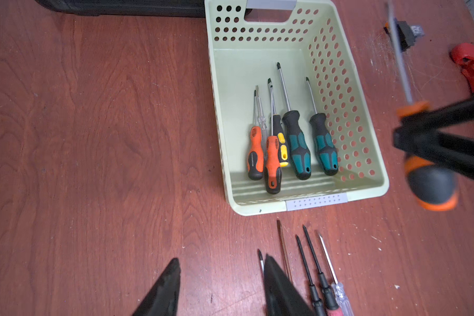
[request] Is the pale green perforated bin at pixel [261, 210] on the left or right of the gripper as seen in the photo?
[reply] right
[request] how far left or right do the fingers have to go to be in line with the orange-and-black screwdriver at pixel [431, 186]
[mm] No need to be exact. Number only. Use signs: + is left.
[reply] -157
[request] Determine the axial distance between the fingertips and the pale green perforated bin at pixel [261, 210]. [mm] No need to be exact. Number only.
[reply] 92
[request] How much does the wrist need to advance for the fingertips to be even with the orange-and-black screwdriver at pixel [431, 186]? [mm] No need to be exact. Number only.
[reply] 49
[request] How far above or below the gripper's pointing line does the orange-and-black screwdriver at pixel [431, 186] sit in the in-hand camera? [mm] No need to be exact. Number only. Positive means down.
[reply] -12
